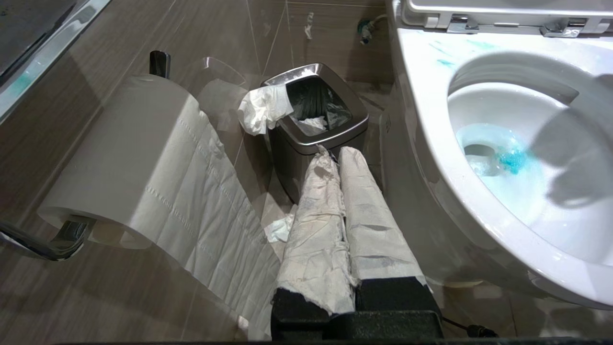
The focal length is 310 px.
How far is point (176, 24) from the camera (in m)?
0.367
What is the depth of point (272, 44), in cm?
81.9
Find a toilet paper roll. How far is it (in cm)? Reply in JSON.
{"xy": [129, 157], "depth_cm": 18.5}
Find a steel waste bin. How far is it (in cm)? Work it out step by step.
Location: (291, 148)
Endpoints: (270, 147), (358, 96)
Size in the image = sqrt((358 - 270)**2 + (147 - 96)**2) = 102 px
True size ~ 22.4 cm
Distance from the camera = focal length * true size / size in the image = 310 * 22.4 / 102 = 68.1 cm
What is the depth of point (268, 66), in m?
0.805
